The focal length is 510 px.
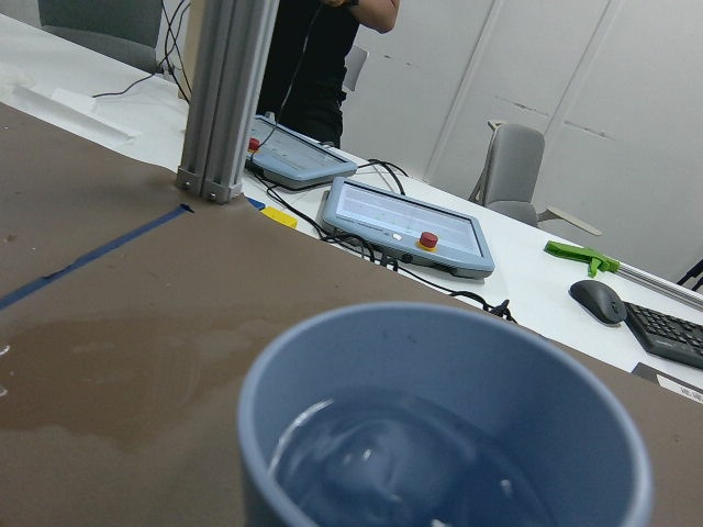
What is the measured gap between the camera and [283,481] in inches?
8.11

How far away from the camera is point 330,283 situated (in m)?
0.502

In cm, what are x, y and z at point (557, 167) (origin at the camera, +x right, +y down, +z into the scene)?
(91.7, -42.4, 227.7)

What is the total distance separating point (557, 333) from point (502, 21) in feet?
5.817

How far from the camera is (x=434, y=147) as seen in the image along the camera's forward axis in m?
2.400

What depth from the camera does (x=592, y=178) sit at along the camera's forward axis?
225.2cm

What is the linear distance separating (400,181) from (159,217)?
0.700 meters

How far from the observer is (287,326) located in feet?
1.391

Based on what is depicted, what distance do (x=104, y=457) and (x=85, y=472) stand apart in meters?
0.012

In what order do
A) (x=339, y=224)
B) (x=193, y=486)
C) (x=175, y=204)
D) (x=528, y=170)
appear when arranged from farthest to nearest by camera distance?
(x=528, y=170)
(x=339, y=224)
(x=175, y=204)
(x=193, y=486)

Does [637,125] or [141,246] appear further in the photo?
[637,125]

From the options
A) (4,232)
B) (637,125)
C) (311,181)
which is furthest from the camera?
(637,125)

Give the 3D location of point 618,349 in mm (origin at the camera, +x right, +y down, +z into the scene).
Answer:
(413, 137, 788)

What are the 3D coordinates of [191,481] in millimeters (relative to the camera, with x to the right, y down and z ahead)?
(-89, 121, 280)

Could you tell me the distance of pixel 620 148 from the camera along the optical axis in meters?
2.175

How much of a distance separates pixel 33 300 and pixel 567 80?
2245 millimetres

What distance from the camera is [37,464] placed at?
0.860 ft

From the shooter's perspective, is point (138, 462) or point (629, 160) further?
point (629, 160)

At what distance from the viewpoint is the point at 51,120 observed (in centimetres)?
87.8

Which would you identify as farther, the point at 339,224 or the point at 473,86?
the point at 473,86

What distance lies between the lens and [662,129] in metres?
2.099

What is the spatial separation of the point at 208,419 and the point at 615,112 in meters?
2.284

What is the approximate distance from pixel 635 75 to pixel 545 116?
0.368 metres
